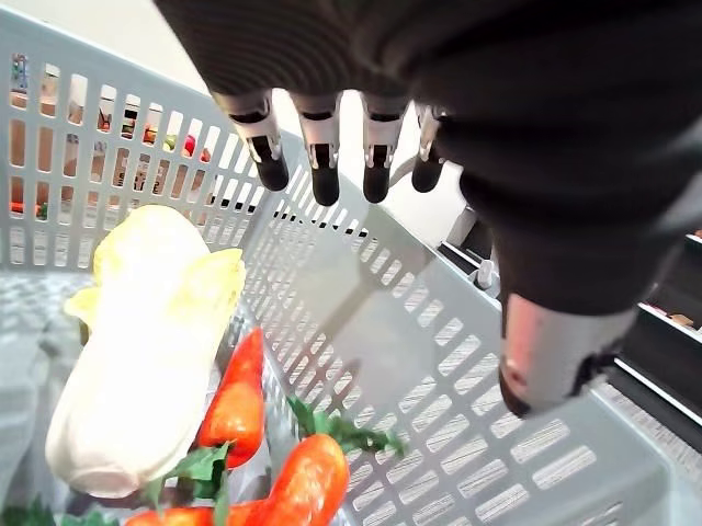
(1) Tell which is farther away: the surface at (340,399) or the surface at (444,153).
Solution: That would be the surface at (340,399).
(2) Please determine whether the surface at (255,304) is closer to the camera than the surface at (512,223).
Solution: Nope.
(3) Compute the depth of the surface at (194,47) in camera coordinates.
Solution: Roughly 7.6 cm.
(4) Find the real distance, not the image one, between the surface at (255,304) and the surface at (444,153).
Solution: roughly 27.9 cm
